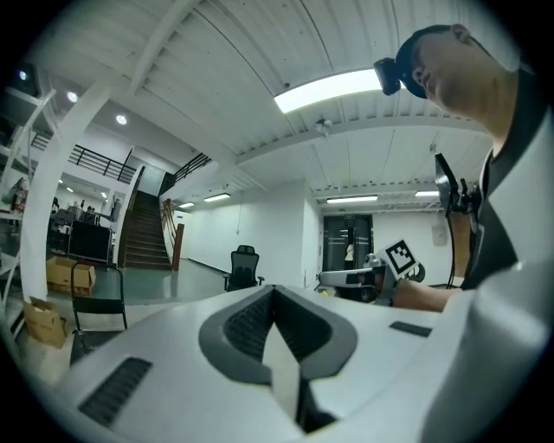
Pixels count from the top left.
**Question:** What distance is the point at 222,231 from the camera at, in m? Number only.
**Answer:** 3.994

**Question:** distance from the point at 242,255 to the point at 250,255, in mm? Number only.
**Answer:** 143

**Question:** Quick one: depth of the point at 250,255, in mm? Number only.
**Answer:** 2346

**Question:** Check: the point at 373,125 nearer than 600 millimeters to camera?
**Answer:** nope

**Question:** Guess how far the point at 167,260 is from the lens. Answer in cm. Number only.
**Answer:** 292.5

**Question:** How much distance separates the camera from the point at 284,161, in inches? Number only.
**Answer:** 95.4

